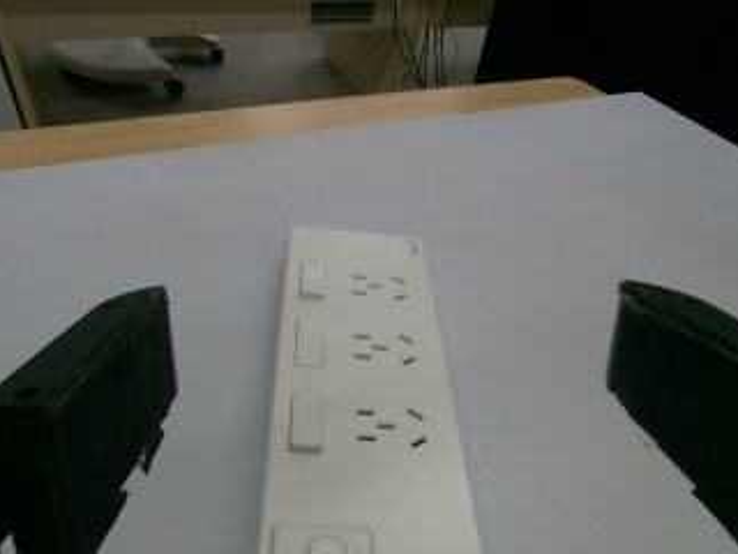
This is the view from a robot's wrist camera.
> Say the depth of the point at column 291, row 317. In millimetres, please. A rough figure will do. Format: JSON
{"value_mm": 257}
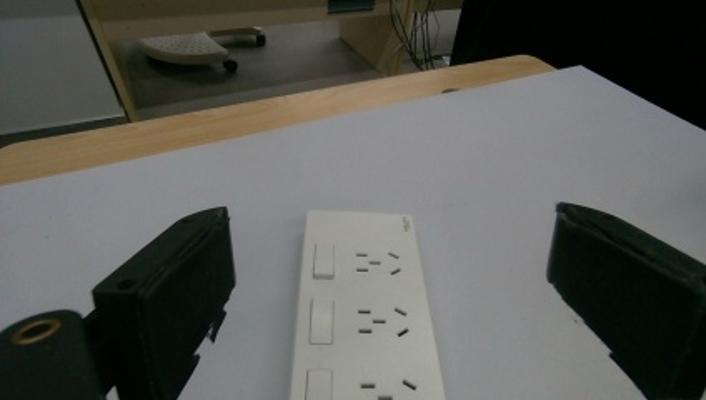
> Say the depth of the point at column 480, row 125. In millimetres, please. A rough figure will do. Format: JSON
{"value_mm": 446}
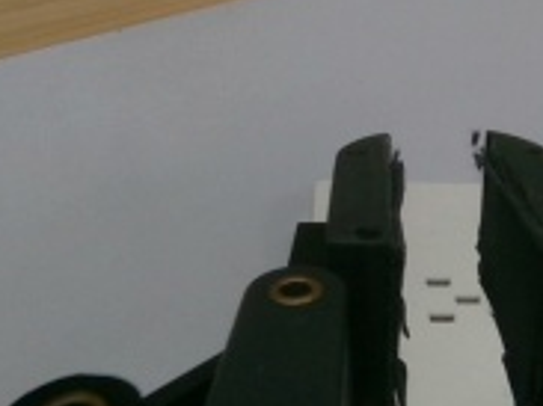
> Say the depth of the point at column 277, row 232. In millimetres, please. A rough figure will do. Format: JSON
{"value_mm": 250}
